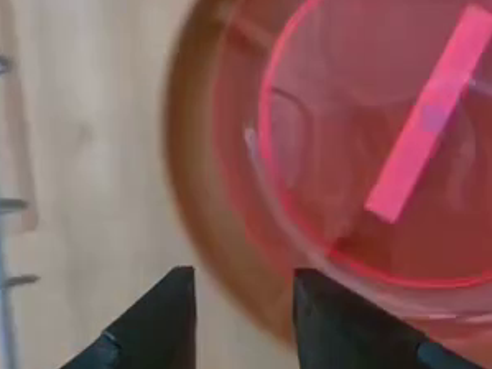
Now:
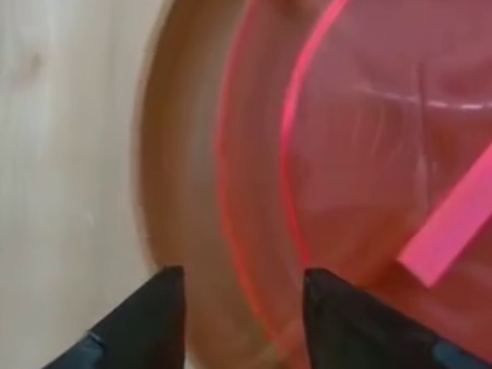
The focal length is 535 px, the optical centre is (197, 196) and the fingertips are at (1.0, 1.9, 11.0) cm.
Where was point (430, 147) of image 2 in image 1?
[366, 123]
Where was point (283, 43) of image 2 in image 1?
[249, 76]
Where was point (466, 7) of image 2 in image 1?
[371, 21]
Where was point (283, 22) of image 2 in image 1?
[247, 60]
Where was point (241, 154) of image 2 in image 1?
[234, 154]
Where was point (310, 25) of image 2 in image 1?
[266, 59]
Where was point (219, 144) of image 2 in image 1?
[219, 153]
